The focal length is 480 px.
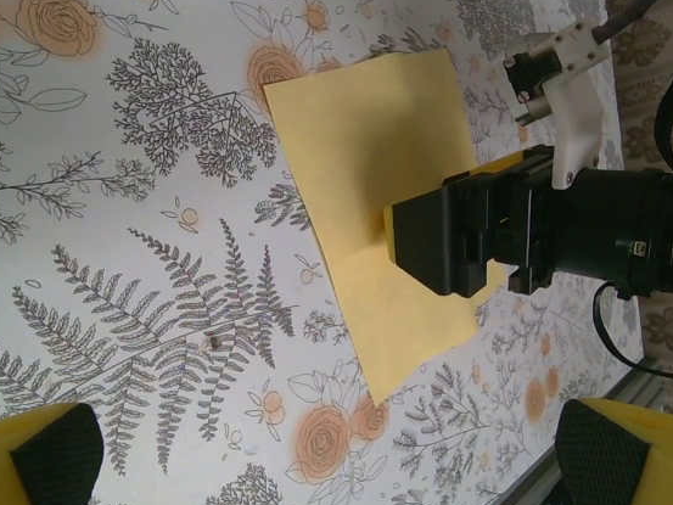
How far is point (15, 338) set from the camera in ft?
0.530

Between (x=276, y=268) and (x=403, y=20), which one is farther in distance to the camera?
(x=403, y=20)

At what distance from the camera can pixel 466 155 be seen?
379 millimetres

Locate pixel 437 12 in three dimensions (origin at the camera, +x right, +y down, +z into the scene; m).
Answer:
(0.077, -0.184, 0.363)

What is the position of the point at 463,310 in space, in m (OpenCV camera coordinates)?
(0.095, 0.044, 0.362)

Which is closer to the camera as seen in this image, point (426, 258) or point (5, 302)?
point (5, 302)

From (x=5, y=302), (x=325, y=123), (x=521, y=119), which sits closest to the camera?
(x=5, y=302)

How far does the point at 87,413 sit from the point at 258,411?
15.0 cm

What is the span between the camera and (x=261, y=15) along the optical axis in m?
0.245

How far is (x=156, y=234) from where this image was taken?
0.654 feet

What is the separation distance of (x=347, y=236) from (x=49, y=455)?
21.5cm

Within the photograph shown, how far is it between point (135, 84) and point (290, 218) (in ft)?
0.319

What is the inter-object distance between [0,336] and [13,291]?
0.016 metres

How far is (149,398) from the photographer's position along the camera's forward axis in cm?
19.3

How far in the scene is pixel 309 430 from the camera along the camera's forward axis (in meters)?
0.252

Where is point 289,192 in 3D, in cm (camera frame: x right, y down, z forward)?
(-2.5, -3.2, 25.1)

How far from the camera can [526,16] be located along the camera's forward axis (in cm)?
47.8

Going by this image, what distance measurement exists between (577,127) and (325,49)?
14.4 cm

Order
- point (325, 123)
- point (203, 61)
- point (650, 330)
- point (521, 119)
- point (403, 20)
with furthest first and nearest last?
1. point (650, 330)
2. point (403, 20)
3. point (325, 123)
4. point (521, 119)
5. point (203, 61)

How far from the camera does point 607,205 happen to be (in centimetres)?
22.7

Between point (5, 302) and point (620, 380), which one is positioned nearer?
point (5, 302)

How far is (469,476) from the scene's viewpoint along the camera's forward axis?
355mm

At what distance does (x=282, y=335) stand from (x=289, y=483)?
75mm
